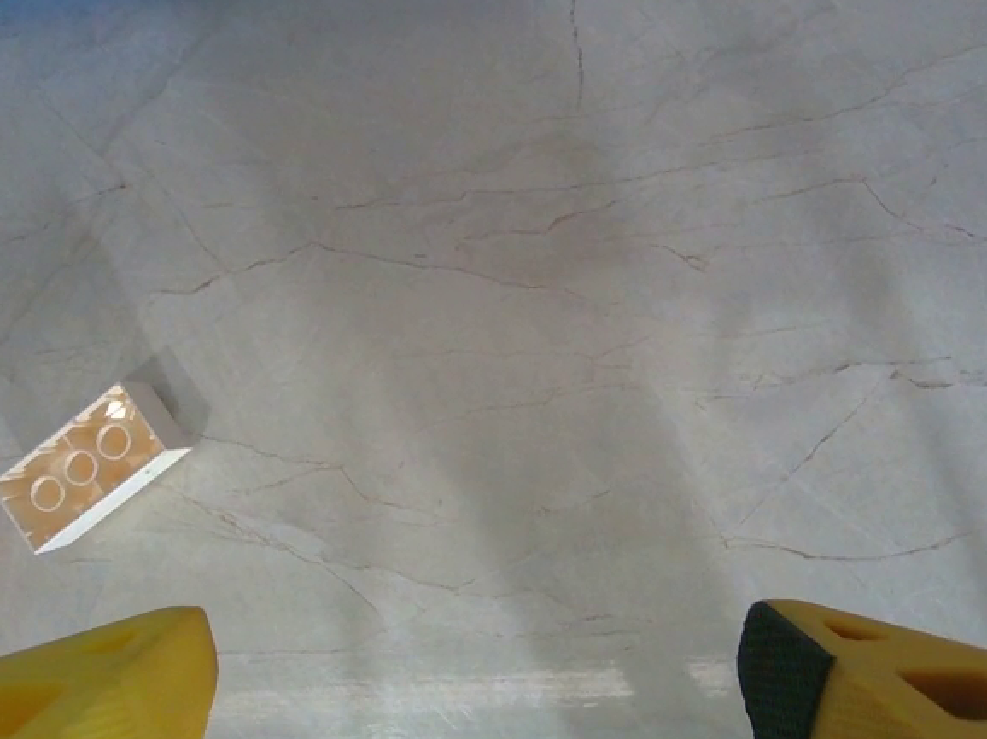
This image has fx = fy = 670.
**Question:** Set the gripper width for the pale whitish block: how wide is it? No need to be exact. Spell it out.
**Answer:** three centimetres

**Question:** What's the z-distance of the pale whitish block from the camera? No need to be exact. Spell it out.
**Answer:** twenty-four centimetres

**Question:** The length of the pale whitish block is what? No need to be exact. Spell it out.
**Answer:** seven centimetres

